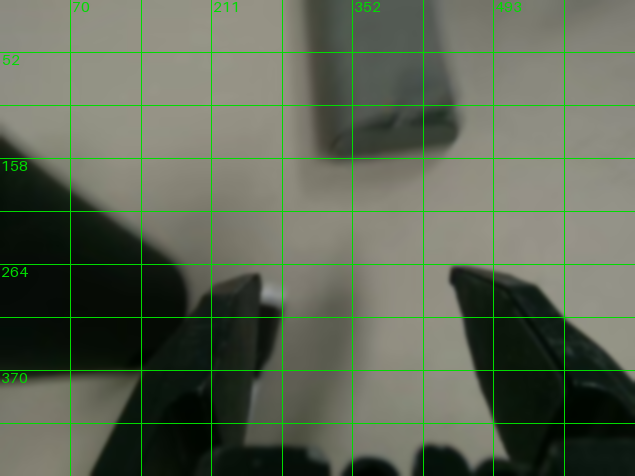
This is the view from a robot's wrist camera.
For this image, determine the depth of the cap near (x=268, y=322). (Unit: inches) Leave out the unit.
6.7

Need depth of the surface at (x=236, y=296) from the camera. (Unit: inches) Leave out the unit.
3.1

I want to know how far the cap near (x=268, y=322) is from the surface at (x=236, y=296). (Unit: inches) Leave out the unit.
3.7

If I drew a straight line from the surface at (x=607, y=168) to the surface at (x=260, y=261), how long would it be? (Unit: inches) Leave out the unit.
6.1

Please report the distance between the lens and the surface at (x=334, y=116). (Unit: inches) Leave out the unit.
6.9

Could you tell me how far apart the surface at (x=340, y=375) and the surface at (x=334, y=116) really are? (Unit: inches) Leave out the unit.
4.4

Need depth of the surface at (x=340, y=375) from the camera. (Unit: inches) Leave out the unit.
6.1

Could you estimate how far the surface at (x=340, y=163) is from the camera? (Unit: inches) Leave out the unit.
7.2

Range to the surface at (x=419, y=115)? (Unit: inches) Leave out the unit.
6.5

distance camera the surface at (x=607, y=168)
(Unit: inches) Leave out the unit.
6.5

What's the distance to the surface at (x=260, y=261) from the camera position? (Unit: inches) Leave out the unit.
7.0

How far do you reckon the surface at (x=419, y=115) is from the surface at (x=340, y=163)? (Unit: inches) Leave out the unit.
1.6

